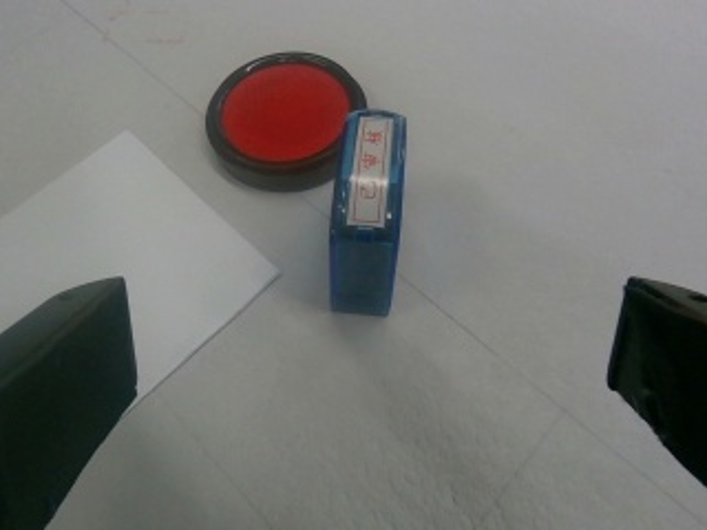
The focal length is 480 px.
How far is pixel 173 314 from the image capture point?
176 mm

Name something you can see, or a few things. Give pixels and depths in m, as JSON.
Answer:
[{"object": "small blue stamp block", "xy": [363, 215], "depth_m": 0.130}, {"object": "white paper sheet", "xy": [67, 266], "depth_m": 0.185}]

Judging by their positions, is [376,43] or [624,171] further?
[376,43]

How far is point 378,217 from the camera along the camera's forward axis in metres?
0.13

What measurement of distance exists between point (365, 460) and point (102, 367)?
0.10m

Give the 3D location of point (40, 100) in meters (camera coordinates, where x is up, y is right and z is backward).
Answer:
(0.080, -0.153, -0.224)

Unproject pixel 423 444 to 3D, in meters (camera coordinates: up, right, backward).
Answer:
(-0.058, 0.022, -0.157)

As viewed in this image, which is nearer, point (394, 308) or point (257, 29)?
point (394, 308)

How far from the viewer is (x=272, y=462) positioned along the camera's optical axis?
0.507 ft

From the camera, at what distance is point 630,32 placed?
24.0 centimetres

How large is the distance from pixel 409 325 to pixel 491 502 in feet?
0.20

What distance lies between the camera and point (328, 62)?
0.21m

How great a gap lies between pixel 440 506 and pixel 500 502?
18mm

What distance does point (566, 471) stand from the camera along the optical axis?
154mm

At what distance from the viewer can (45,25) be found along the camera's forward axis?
0.25 meters

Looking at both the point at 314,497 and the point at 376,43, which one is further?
the point at 376,43

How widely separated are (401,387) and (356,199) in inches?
2.76

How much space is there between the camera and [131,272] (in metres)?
0.18
